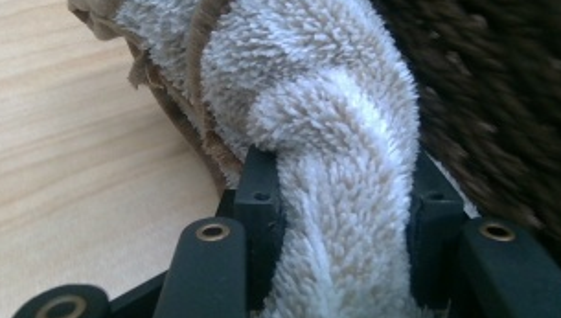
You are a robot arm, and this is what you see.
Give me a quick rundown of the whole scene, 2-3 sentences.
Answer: Black gripper fingers sit on either side of a fluffy, pale beige cloth with brown edging. Light wood shows on the left, and a dark brown, coarse-textured object fills the upper right.
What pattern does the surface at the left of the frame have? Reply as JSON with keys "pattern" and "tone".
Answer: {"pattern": "wood grain", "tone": "light"}
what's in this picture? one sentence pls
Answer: A close-up of a fluffy, light-coloured cloth between the black fingers of a gripper, with a light wood surface and a dark brown textured object around it.
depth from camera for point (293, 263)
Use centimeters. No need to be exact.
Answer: 8
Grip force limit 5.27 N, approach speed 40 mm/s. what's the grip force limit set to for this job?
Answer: 5.27 N
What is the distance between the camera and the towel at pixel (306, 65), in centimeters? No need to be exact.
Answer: 8
